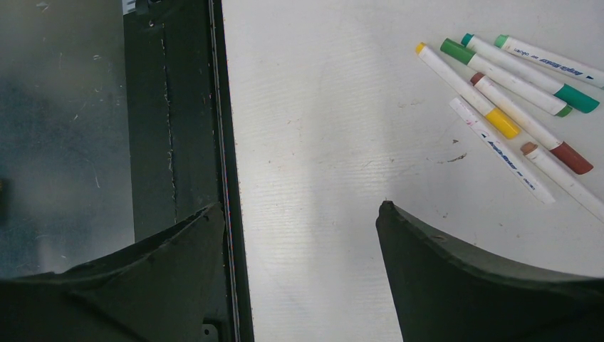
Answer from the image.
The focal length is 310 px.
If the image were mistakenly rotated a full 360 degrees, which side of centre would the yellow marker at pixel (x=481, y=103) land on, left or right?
right
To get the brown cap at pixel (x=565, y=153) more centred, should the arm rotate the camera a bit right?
yes
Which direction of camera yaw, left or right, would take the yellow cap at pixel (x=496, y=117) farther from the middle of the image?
left
